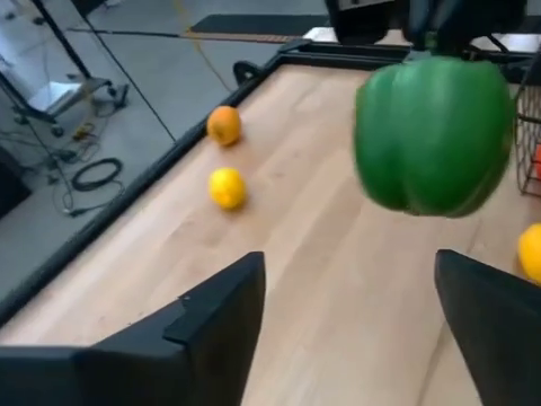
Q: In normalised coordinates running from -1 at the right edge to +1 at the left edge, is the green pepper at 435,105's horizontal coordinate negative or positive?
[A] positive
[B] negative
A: B
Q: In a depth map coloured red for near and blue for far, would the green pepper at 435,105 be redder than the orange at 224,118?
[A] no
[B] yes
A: B
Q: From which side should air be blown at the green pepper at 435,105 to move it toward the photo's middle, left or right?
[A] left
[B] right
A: B
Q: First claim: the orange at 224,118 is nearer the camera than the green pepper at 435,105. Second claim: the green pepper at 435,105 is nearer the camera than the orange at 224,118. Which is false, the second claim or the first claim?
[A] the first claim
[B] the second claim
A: A
